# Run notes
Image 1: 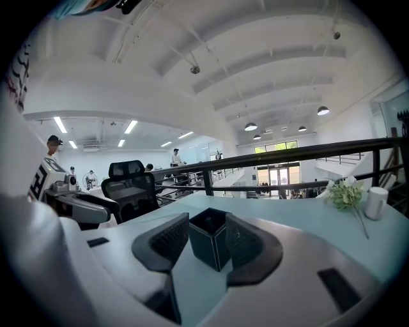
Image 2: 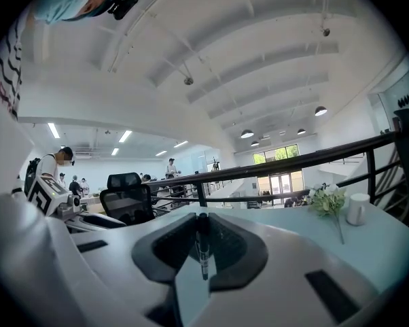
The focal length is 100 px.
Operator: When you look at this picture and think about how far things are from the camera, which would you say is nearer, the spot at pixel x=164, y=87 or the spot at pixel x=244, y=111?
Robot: spot at pixel x=164, y=87
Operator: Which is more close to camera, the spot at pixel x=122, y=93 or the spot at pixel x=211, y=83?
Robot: spot at pixel x=122, y=93
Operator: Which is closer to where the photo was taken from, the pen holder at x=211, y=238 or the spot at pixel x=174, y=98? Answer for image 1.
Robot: pen holder at x=211, y=238
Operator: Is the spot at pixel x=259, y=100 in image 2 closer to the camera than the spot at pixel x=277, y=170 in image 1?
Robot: Yep
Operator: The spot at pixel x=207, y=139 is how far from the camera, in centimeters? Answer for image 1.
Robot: 536
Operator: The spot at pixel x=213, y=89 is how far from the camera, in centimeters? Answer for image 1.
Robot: 320
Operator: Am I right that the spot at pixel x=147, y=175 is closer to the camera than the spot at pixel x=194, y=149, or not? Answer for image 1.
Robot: Yep
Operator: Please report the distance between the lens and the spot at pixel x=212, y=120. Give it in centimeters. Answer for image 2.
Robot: 513
